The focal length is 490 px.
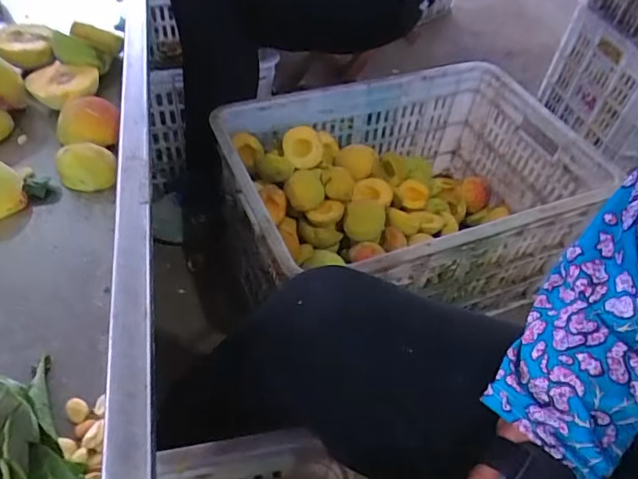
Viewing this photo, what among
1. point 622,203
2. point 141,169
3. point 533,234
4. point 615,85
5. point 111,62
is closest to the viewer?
point 622,203

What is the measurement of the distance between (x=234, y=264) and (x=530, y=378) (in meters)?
0.619

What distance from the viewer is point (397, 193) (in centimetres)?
92.2

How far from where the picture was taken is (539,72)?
1.884 meters

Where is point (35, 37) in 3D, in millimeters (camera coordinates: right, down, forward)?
(-300, -213, 522)

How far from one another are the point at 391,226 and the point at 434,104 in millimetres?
332

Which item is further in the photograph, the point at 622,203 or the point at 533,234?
the point at 533,234

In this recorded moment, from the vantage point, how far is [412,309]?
373 mm

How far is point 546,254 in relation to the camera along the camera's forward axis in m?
0.791

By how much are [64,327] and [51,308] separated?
0.069ft

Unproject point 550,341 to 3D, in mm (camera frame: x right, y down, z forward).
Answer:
(158, 70, 337)

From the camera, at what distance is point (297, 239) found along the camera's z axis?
745mm

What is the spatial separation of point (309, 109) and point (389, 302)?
0.540 meters

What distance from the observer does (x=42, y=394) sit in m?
0.292

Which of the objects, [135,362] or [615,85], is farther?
[615,85]

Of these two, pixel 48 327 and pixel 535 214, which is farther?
pixel 535 214

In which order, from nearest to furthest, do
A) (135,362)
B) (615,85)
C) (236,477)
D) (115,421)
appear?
(115,421)
(135,362)
(236,477)
(615,85)

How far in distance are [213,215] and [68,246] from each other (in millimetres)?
491

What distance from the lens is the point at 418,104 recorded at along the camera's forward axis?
0.959m

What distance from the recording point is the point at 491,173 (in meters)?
1.010

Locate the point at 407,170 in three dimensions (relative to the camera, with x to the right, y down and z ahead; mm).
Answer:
(176, -137, 979)

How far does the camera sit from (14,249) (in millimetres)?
378

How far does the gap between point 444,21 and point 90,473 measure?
1.691 meters
